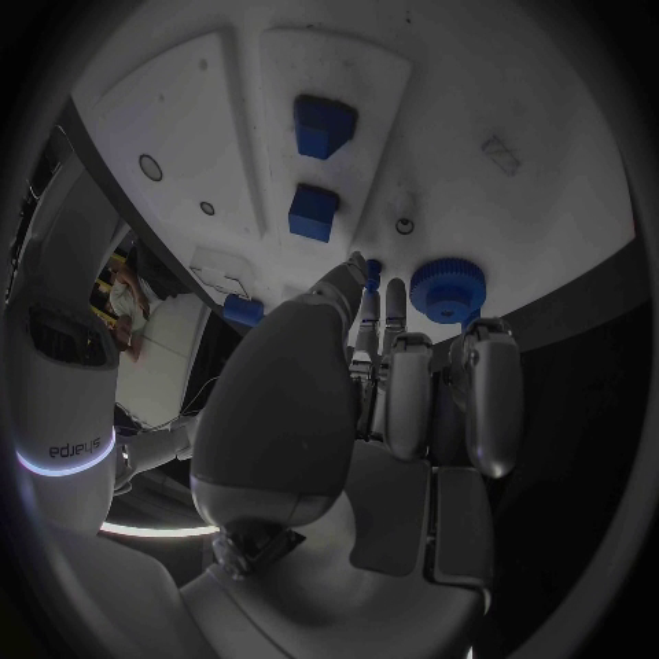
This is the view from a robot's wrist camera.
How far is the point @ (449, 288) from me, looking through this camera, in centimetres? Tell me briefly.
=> 11.7 cm or so.
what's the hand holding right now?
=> a small blue part, at its fingertips
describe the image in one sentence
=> A grey robotic hand reaches over a white tabletop with several blue parts on it, including a gear and some blocks, seen through a dark fisheye view.
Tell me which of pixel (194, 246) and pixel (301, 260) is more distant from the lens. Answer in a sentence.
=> Pixel (194, 246) is further.
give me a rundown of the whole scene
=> A multi-fingered grey robot hand is pinching a small blue part over a white work surface, with a blue gear beside its fingers and blue blocks further up on a raised panel. A white robot arm section marked "sharpa" with a glowing light ring is on the left, and part of a person is visible in the background behind it. The view is dim and circular, with dark edges.
